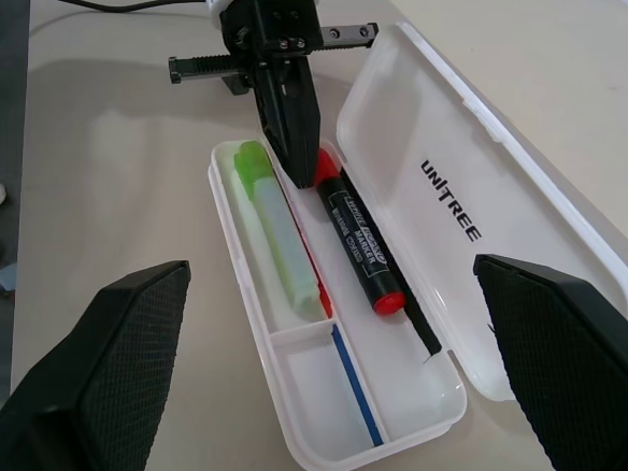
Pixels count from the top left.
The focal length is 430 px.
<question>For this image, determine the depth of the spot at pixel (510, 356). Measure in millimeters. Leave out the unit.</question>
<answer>88</answer>
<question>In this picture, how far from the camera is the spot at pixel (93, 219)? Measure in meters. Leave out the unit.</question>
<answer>0.252</answer>
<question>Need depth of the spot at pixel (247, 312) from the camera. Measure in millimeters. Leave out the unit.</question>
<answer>220</answer>
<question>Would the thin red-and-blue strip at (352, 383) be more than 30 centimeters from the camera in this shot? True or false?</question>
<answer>False</answer>
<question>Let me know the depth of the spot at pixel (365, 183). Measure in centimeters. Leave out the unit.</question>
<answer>27.0</answer>
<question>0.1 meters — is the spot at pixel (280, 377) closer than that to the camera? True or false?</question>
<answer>False</answer>
